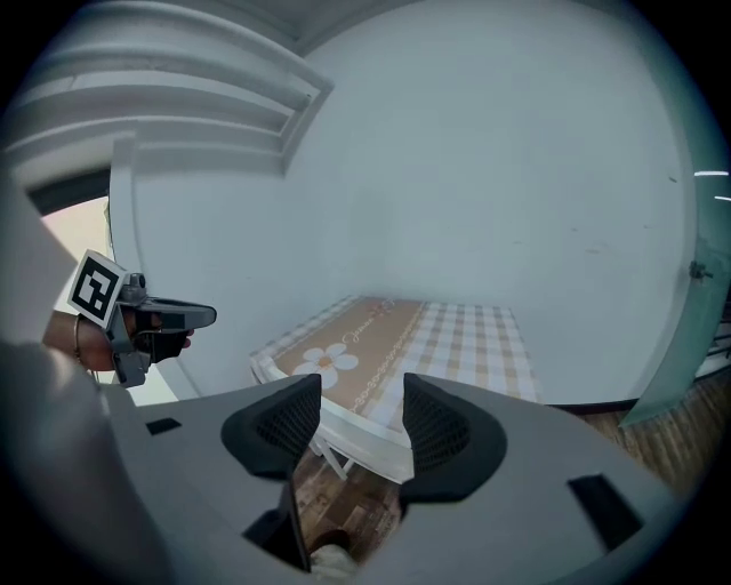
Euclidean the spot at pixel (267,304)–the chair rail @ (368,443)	100.4 cm
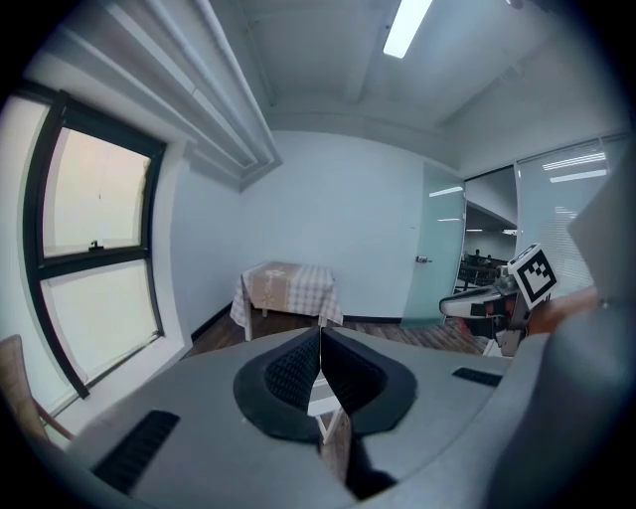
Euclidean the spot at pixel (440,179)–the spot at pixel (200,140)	294.0 cm
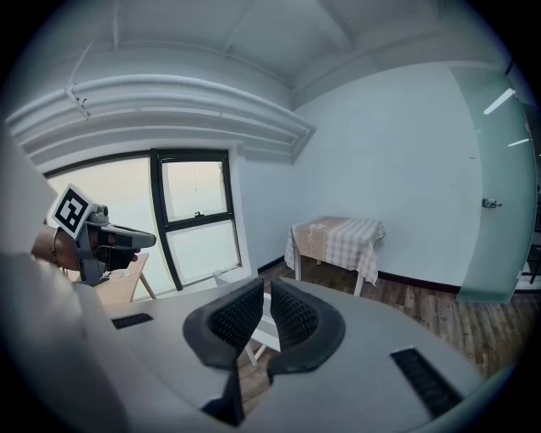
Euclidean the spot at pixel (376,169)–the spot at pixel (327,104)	110.8 cm
